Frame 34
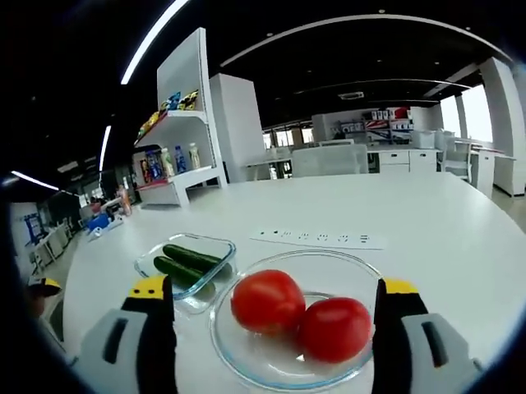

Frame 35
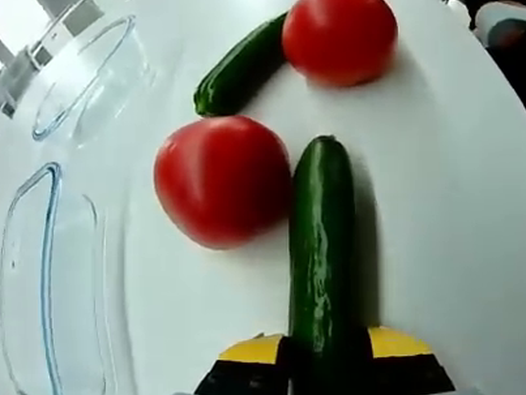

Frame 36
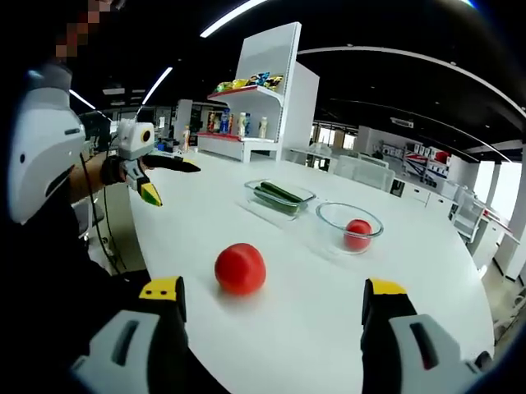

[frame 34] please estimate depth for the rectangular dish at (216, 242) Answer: 294 millimetres
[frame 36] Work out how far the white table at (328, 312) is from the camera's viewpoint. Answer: 205 millimetres
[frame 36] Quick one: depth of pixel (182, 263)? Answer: 258 millimetres
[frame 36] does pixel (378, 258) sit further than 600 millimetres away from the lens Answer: nope
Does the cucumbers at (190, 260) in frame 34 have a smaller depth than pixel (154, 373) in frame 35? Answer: nope
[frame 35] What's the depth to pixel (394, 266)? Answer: 125 millimetres
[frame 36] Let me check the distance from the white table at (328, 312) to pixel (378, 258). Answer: 207 millimetres
